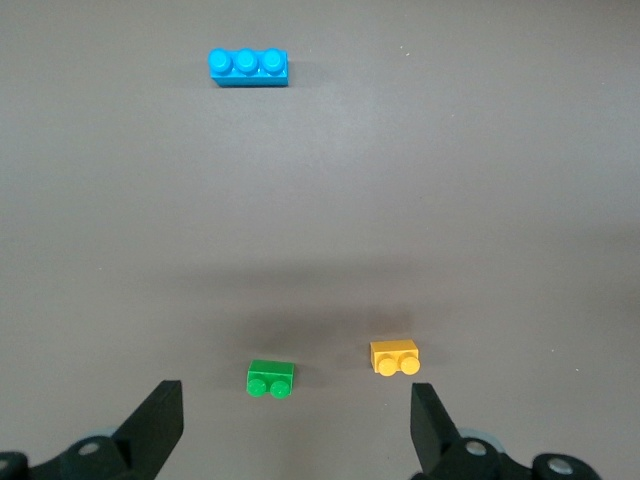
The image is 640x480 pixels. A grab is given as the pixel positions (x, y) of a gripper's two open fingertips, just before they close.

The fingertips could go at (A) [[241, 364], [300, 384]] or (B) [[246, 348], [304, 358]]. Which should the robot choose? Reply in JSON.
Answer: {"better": "A", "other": "misses"}

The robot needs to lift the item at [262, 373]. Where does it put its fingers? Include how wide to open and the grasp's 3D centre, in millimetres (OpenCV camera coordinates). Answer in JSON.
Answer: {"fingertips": [[239, 374], [302, 379]], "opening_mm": 89, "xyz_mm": [-74, 189, 551]}

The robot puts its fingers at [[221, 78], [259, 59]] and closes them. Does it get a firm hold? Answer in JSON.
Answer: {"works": false, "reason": "too_narrow"}

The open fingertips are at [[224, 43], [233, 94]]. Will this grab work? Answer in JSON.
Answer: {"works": true}

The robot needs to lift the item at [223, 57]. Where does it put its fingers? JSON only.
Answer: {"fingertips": [[242, 39], [256, 98]]}

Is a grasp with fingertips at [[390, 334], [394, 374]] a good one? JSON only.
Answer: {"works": true}

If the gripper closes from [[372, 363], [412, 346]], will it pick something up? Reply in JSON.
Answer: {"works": false, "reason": "finger_hits_object"}

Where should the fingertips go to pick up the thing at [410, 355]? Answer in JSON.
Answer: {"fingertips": [[363, 355], [423, 354]]}

